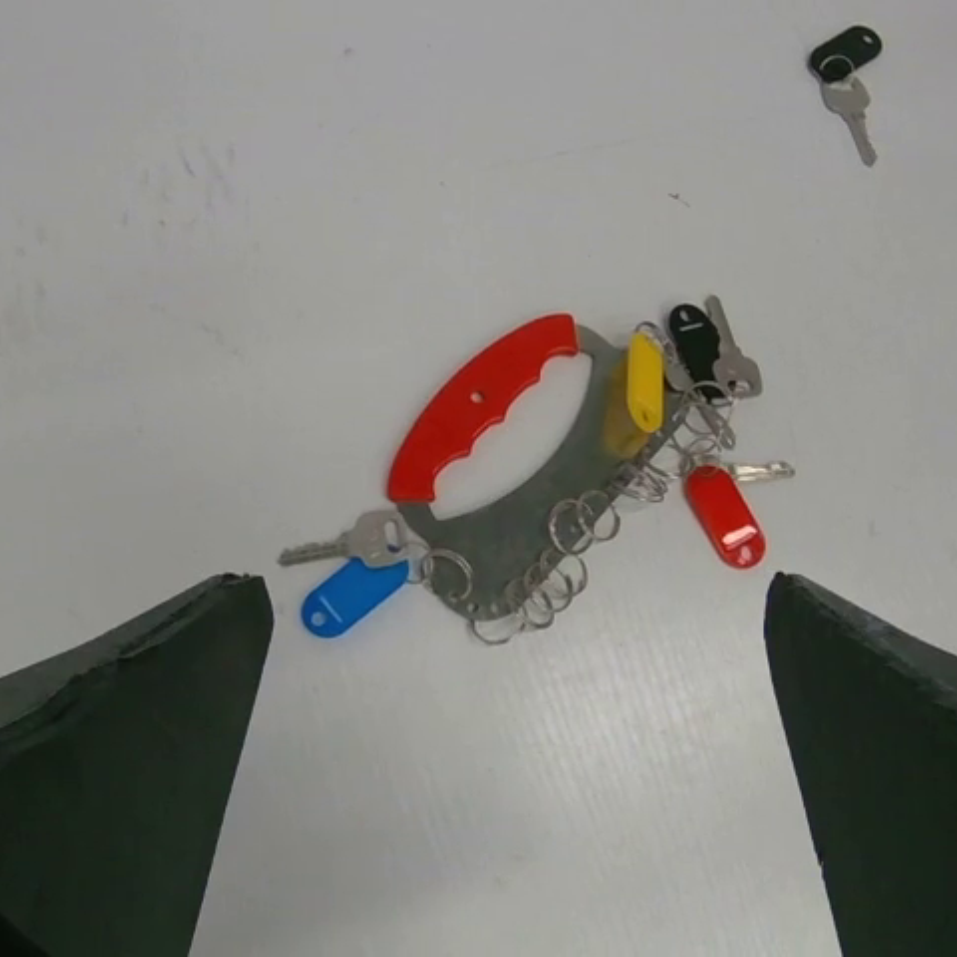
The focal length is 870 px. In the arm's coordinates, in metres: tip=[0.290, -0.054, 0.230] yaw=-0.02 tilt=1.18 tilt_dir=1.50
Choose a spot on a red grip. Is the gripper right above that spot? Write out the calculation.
Red grip: pixel (499, 373)
Going straight down, the gripper lands at: (450, 683)
Offset right in the picture: about 0.017 m
Offset up in the picture: about 0.133 m
Picture right, in the arm's axes = (cos(yaw), sin(yaw)) = (cos(-0.02), sin(-0.02)) = (1.000, -0.020)
Picture up, in the arm's axes = (-sin(yaw), cos(yaw)) = (0.020, 1.000)
Move = offset right * picture right + offset up * picture up = 0.017 * (1.000, -0.020) + 0.133 * (0.020, 1.000) = (0.020, 0.133) m
Target = tip + move = (0.290, -0.054) + (0.020, 0.133) = (0.310, 0.079) m
Length of the move = sqrt(0.020^2 + 0.133^2) = 0.134 m
Lined up (within 0.02 m)? 0.134 >= 0.02, so no
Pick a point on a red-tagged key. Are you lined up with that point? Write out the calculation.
Red-tagged key: pixel (710, 487)
Going straight down, the gripper lands at: (450, 683)
Offset right in the picture: about 0.109 m
Offset up in the picture: about 0.084 m
Picture right, in the arm's axes = (cos(yaw), sin(yaw)) = (cos(-0.02), sin(-0.02)) = (1.000, -0.020)
Picture up, in the arm's axes = (-sin(yaw), cos(yaw)) = (0.020, 1.000)
Move = offset right * picture right + offset up * picture up = 0.109 * (1.000, -0.020) + 0.084 * (0.020, 1.000) = (0.111, 0.082) m
Target = tip + move = (0.290, -0.054) + (0.111, 0.082) = (0.401, 0.028) m
Length of the move = sqrt(0.111^2 + 0.082^2) = 0.138 m
Lined up (within 0.02 m)? 0.138 >= 0.02, so no
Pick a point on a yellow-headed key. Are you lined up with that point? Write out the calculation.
Yellow-headed key: pixel (646, 397)
Going straight down, the gripper lands at: (450, 683)
Offset right in the picture: about 0.080 m
Offset up in the picture: about 0.120 m
Picture right, in the arm's axes = (cos(yaw), sin(yaw)) = (cos(-0.02), sin(-0.02)) = (1.000, -0.020)
Picture up, in the arm's axes = (-sin(yaw), cos(yaw)) = (0.020, 1.000)
Move = offset right * picture right + offset up * picture up = 0.080 * (1.000, -0.020) + 0.120 * (0.020, 1.000) = (0.082, 0.118) m
Target = tip + move = (0.290, -0.054) + (0.082, 0.118) = (0.372, 0.064) m
Length of the move = sqrt(0.082^2 + 0.118^2) = 0.144 m
Lined up (within 0.02 m)? 0.144 >= 0.02, so no
